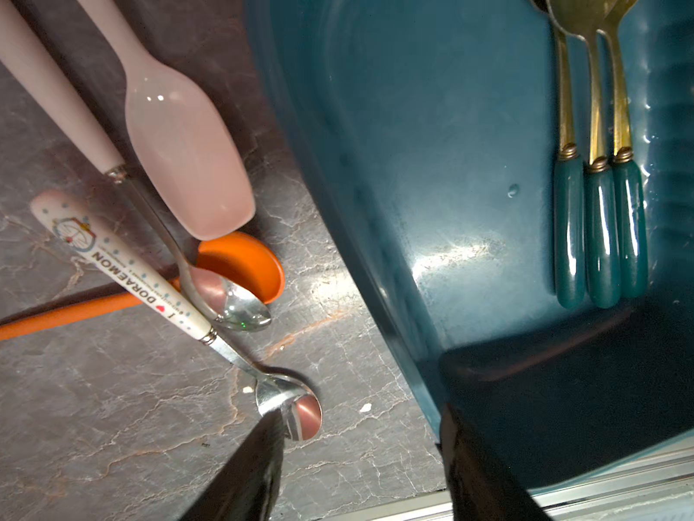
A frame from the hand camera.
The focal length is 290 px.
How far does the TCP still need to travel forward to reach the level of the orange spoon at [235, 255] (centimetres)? 6 cm.
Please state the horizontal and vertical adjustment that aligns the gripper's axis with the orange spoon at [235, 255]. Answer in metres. 0.06 m left / 0.03 m up.
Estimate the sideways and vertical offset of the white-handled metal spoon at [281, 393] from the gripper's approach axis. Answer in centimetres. 5 cm left / 6 cm down.
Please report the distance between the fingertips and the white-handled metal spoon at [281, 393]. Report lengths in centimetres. 10 cm.
